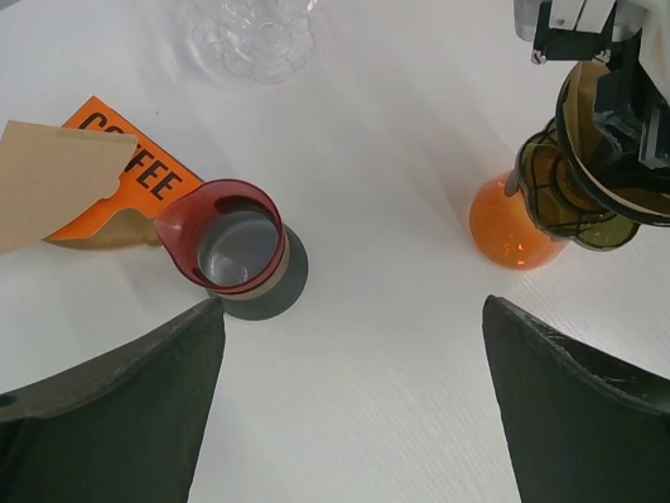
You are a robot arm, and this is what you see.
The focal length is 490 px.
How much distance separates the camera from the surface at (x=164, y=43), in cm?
48.7 cm
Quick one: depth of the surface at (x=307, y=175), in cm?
45.6 cm
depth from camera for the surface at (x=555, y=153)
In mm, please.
304 mm
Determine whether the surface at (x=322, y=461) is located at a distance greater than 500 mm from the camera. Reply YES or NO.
NO
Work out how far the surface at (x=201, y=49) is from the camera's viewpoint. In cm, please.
48.5 cm
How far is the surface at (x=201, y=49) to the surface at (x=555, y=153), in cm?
35.2 cm
